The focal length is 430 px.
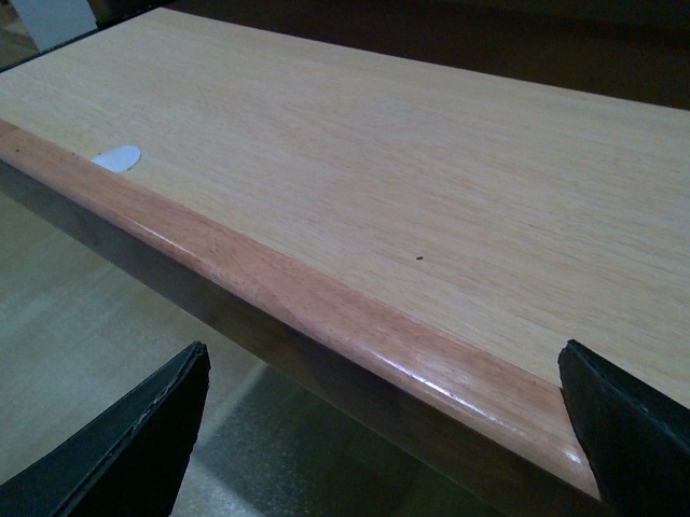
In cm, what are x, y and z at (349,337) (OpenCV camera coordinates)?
(0.1, 2.0, 11.5)

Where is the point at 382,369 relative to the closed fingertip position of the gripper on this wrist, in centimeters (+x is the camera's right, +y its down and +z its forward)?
(0.2, 0.5, 0.9)

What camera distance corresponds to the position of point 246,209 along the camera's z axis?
18.4 cm

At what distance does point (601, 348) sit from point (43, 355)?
1.173 meters

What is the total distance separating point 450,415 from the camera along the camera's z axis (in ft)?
0.332

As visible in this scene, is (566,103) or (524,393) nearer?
(524,393)

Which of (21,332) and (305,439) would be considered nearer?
(305,439)

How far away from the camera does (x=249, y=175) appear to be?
0.201 metres

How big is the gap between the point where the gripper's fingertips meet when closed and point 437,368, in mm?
17

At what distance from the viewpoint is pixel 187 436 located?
89 millimetres

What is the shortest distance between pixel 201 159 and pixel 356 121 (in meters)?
0.082

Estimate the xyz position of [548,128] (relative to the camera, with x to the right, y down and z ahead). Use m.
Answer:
(0.100, -0.067, 0.211)

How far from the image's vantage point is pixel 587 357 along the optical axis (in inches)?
3.65

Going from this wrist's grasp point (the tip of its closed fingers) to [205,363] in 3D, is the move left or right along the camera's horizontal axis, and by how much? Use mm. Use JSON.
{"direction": "left", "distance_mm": 40}

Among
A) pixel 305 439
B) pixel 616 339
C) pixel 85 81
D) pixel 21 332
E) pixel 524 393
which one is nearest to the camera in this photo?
pixel 524 393

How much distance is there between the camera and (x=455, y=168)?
0.635 feet

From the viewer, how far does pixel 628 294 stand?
142mm

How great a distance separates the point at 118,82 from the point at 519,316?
28.9 centimetres

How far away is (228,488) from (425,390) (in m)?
0.791

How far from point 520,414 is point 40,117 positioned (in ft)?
0.988

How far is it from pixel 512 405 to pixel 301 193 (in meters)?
0.125

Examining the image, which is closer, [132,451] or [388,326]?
[132,451]

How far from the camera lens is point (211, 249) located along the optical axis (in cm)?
14.3

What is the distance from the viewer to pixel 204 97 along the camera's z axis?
10.18 inches

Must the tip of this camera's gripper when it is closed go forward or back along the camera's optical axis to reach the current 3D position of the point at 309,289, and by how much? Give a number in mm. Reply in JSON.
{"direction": "forward", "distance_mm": 28}

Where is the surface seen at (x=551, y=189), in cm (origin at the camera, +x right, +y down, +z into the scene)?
(8.7, -3.2, 18.0)

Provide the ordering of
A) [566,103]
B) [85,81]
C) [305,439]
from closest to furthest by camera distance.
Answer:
[566,103], [85,81], [305,439]
